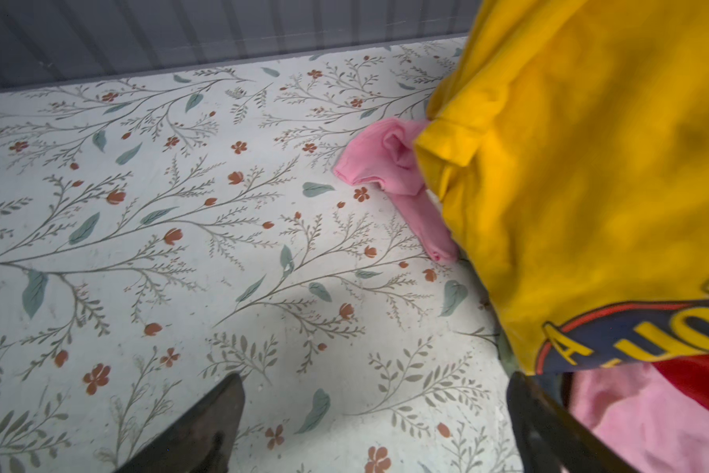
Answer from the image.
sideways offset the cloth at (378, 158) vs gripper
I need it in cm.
0.7 centimetres right
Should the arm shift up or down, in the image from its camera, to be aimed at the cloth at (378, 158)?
Up
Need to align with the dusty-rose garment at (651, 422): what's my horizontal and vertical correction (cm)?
19.7 centimetres right, 10.6 centimetres down
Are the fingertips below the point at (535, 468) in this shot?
No
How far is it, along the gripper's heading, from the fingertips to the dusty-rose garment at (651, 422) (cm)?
About 4.8 centimetres
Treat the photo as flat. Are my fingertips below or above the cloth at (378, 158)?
Below
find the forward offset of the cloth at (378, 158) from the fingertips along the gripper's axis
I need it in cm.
About 21.4 centimetres
